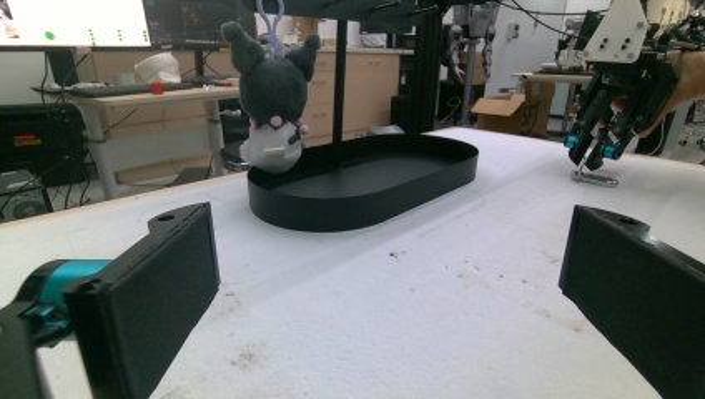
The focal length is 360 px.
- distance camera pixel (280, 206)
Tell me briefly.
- About 11.7 inches.
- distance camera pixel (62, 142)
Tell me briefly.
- About 86.5 inches.
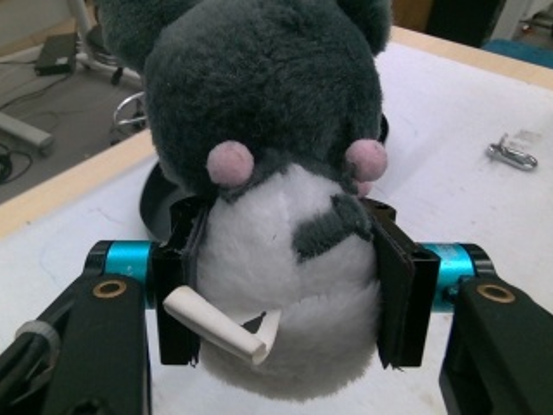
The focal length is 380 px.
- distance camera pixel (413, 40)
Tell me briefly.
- About 26.3 inches.
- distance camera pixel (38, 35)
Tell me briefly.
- About 81.4 inches.
